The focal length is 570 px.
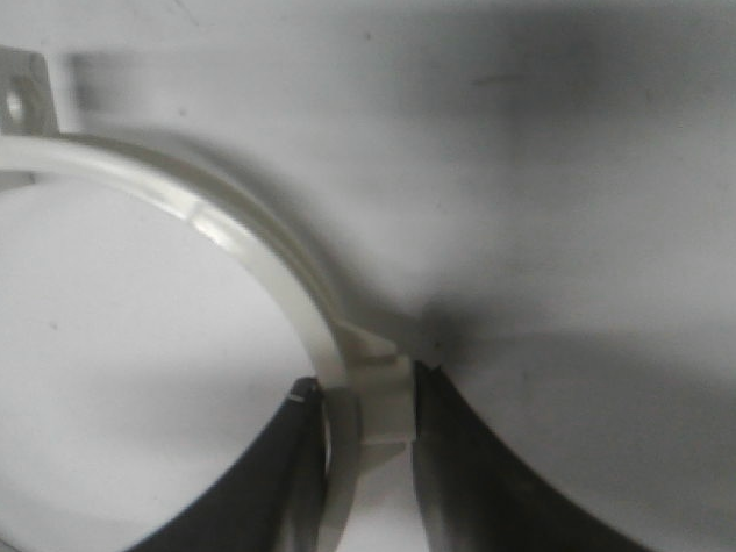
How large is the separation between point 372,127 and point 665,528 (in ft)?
0.378

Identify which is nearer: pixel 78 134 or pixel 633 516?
pixel 78 134

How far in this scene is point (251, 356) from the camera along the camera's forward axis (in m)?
0.136

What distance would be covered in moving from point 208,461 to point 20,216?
0.242ft

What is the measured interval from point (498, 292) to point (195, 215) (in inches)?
2.58

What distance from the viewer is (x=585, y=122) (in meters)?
0.115

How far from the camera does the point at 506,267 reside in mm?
125

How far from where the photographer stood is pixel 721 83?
0.365 feet

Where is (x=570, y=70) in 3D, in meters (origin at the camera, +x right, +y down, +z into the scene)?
(0.040, -0.041, 0.113)

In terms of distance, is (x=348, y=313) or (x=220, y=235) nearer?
(x=220, y=235)

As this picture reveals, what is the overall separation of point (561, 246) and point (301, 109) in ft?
0.204

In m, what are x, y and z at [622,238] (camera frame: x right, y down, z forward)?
(0.053, -0.008, 0.121)

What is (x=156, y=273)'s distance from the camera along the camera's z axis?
13.3 cm

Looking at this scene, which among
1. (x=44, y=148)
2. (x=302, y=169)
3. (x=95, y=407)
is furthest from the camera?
(x=95, y=407)

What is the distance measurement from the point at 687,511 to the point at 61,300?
0.510 feet

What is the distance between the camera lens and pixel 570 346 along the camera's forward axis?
5.04 inches

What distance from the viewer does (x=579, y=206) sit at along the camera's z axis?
120 millimetres

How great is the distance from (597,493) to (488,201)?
2.91 inches

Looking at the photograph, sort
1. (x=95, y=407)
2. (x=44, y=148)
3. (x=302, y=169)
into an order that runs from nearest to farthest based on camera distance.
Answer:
1. (x=44, y=148)
2. (x=302, y=169)
3. (x=95, y=407)

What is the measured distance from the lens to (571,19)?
0.111m

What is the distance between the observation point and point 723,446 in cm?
13.1

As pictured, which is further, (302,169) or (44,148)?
(302,169)

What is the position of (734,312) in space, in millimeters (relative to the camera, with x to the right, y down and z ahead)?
(77, 8, 123)
